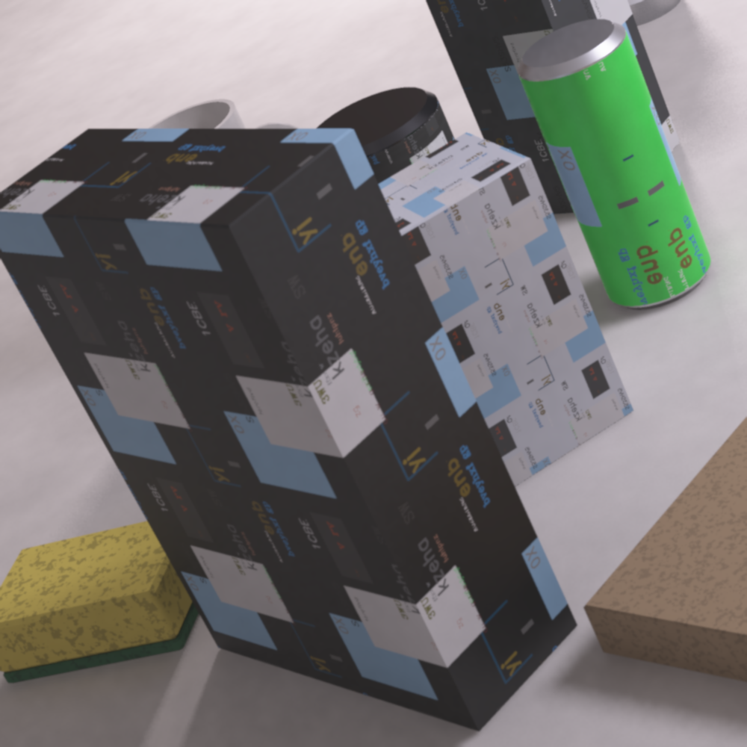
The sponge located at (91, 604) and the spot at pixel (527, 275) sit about 237 millimetres from each other.
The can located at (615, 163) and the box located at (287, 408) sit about 291 millimetres from each other.
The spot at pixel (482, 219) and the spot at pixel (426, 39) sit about 623 millimetres from each other.
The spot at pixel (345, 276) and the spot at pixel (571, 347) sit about 212 millimetres from each other.
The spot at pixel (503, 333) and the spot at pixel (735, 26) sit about 447 millimetres from each other.
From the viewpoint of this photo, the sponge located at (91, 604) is 877 millimetres away.
